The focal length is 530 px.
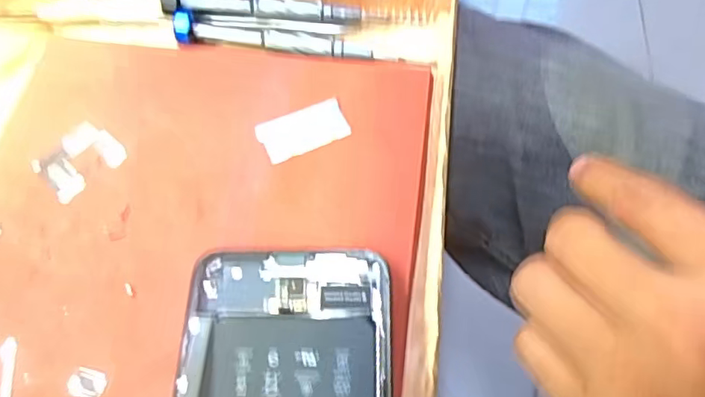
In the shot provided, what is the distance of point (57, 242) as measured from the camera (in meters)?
0.22

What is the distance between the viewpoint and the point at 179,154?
0.772 feet

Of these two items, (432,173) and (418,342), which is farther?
(432,173)

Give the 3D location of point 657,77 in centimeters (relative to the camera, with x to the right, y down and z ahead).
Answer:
(73.0, -28.9, 126.6)

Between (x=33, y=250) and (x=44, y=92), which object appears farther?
(x=44, y=92)

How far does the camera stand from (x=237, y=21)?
27.0cm

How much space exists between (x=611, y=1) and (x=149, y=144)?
1.28 meters

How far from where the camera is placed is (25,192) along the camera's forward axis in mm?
230

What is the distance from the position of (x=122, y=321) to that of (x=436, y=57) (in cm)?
18.5

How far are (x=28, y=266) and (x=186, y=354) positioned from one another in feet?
0.26

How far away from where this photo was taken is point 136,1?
0.918 ft

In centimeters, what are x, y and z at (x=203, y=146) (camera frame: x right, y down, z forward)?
(-6.7, -2.3, 23.7)

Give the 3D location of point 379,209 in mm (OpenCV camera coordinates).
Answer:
(11, 4, 218)

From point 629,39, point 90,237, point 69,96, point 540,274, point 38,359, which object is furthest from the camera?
point 629,39

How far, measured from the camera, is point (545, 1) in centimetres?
123.7

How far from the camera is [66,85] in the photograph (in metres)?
0.26

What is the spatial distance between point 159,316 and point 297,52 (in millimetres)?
139

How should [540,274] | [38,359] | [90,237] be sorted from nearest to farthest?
[540,274]
[38,359]
[90,237]

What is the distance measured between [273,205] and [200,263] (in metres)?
0.04

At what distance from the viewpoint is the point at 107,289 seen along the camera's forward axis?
20.9cm

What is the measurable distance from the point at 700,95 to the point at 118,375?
1.46m

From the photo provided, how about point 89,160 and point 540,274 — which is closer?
point 540,274

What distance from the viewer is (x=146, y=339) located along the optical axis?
0.657 ft
